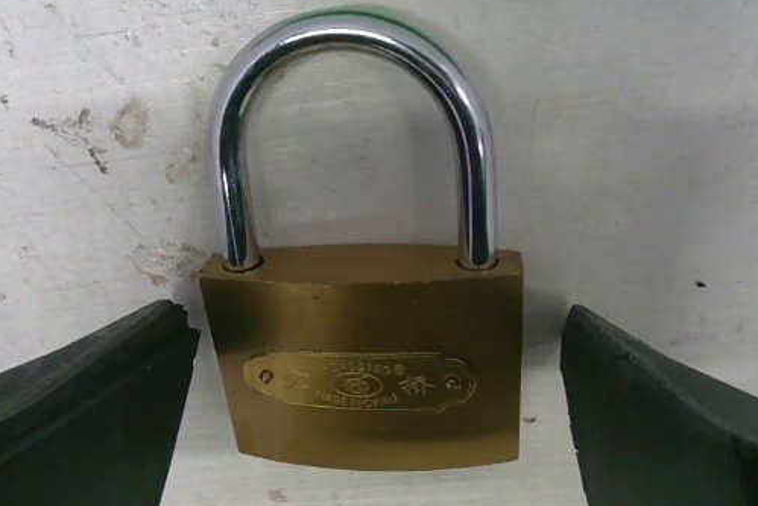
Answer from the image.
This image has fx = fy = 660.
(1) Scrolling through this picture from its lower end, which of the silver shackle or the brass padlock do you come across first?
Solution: the brass padlock
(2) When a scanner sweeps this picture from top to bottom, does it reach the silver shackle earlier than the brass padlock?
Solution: yes
